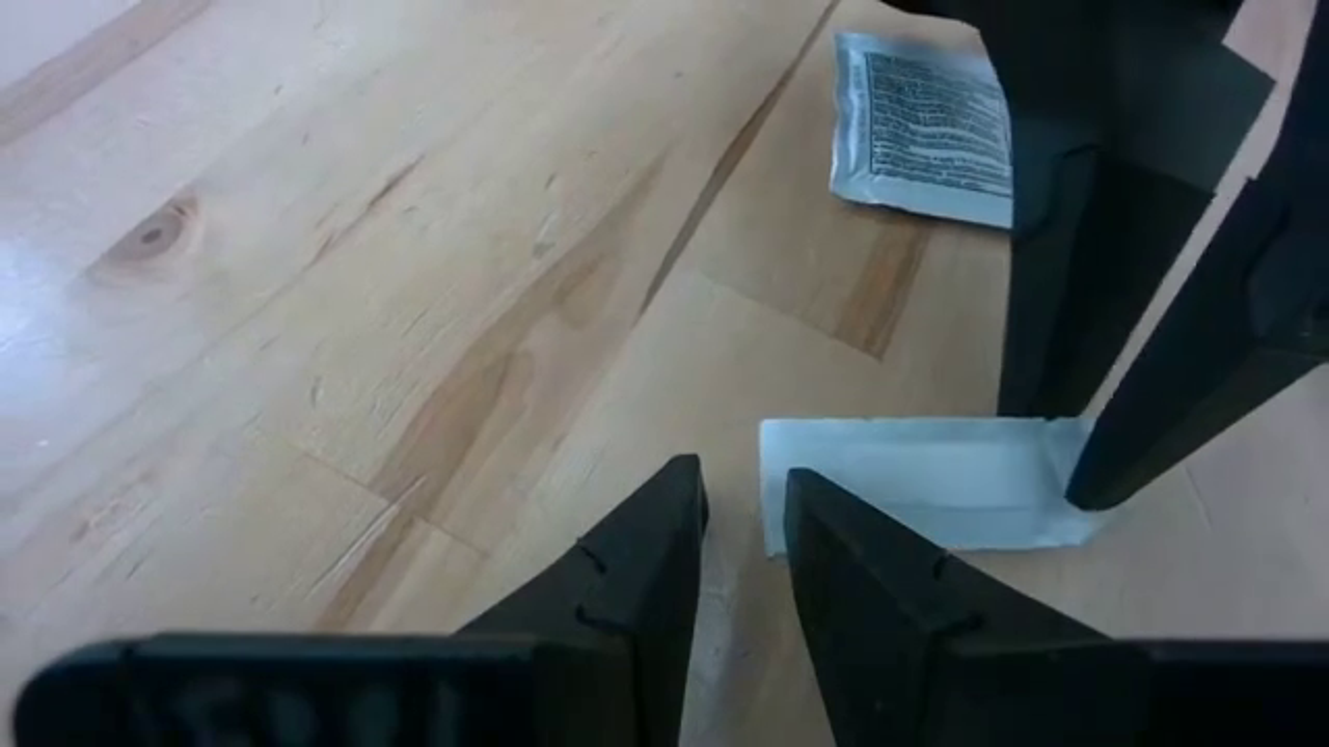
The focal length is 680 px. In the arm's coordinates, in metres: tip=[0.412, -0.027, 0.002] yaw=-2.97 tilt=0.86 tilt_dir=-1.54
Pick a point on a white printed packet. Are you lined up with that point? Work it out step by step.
White printed packet: pixel (927, 125)
Where the gripper would land if it went straight down: (732, 496)
Offset right in the picture ≈ 0.048 m
Offset up in the picture ≈ 0.087 m
Picture right, in the arm's axes = (cos(yaw), sin(yaw)) = (cos(-2.97), sin(-2.97)) = (-0.985, -0.171)
Picture up, in the arm's axes = (-sin(yaw), cos(yaw)) = (0.171, -0.985)
Move = offset right × picture right + offset up × picture up = 0.048 × (-0.985, -0.171) + 0.087 × (0.171, -0.985) = (-0.032, -0.094) m
New position = tip + move = (0.412, -0.027) + (-0.032, -0.094) = (0.380, -0.121) m
Distance to move = √((-0.032)² + (-0.094)²) = 0.099 m
Lined up (within 0.02 m)? 0.099 ≥ 0.02, so no
